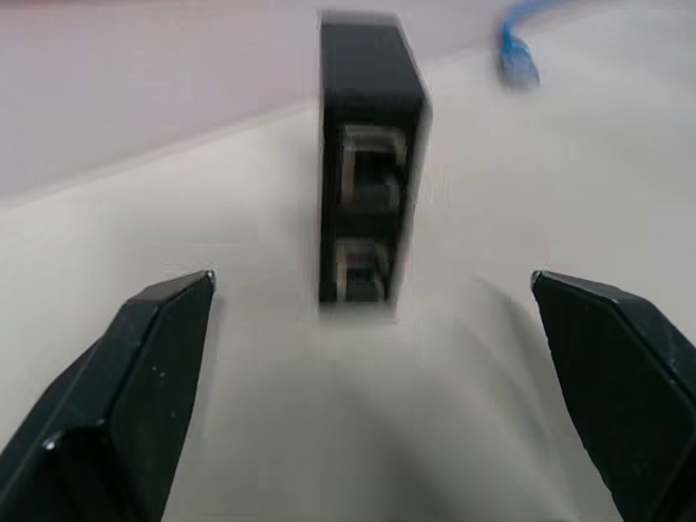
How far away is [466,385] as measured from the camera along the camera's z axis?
0.10 metres

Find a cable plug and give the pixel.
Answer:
(515, 59)

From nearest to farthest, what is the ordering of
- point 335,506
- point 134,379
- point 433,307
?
point 134,379 → point 335,506 → point 433,307

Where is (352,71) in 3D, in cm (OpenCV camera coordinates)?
(0.1, -3.5, 8.9)

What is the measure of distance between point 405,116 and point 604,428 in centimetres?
6.2

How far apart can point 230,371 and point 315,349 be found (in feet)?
0.06

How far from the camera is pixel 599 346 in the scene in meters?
0.08

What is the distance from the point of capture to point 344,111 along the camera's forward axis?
0.08 meters

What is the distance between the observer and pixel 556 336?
98 mm

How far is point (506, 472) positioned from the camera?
0.09 m

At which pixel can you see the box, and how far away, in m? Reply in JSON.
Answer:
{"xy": [369, 155], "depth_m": 0.090}

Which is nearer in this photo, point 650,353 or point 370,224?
point 650,353

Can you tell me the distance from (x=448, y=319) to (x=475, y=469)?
35mm

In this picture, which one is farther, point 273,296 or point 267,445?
point 273,296

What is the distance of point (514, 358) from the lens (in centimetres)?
10.6

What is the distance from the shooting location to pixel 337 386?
101mm

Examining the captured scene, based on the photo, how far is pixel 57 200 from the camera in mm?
147

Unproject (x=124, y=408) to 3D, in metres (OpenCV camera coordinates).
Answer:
(-0.028, 0.019, 0.059)
